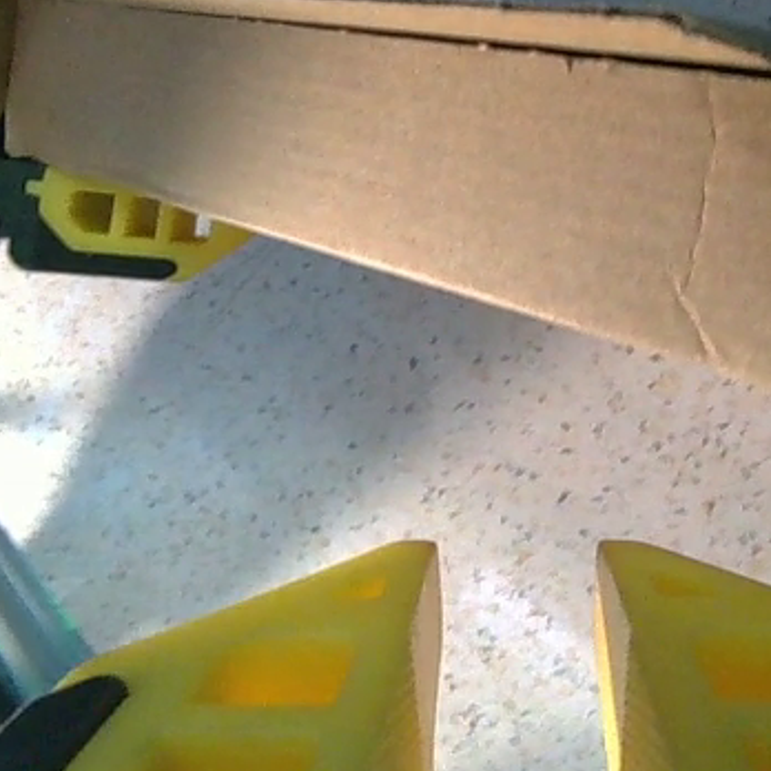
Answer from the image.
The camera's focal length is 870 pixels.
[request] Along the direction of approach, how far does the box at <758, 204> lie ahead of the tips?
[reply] 3.3 cm
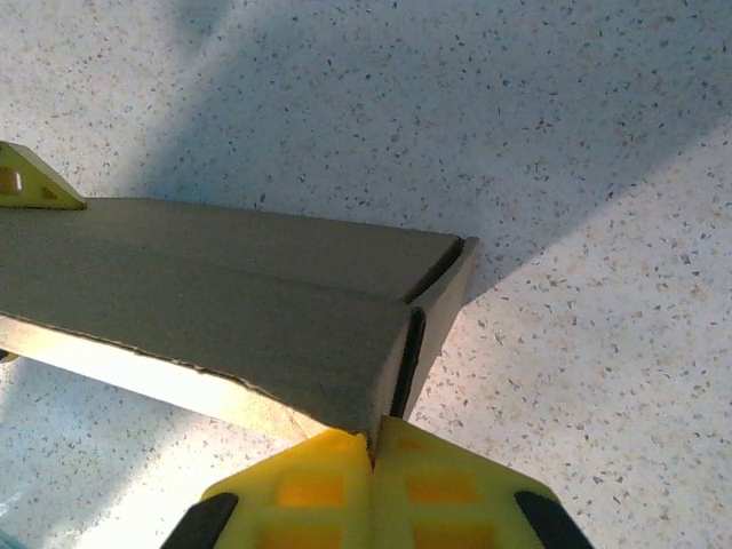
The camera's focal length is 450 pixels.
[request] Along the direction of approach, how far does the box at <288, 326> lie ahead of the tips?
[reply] 2.3 cm
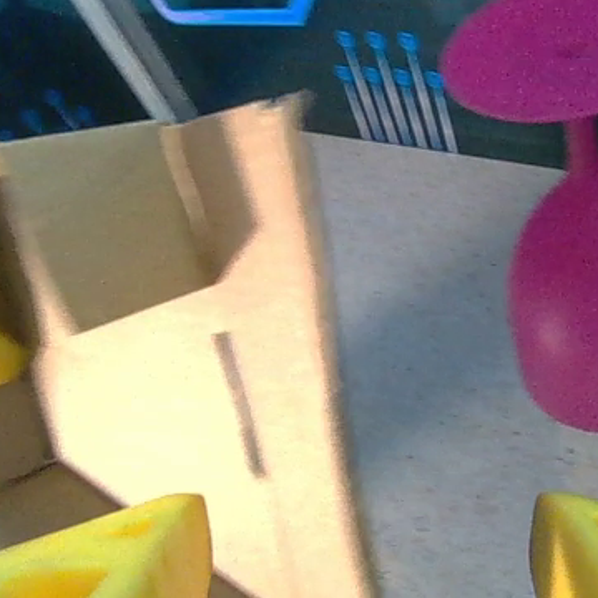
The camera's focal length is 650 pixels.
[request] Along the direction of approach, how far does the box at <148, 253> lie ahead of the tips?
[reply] 5.8 cm
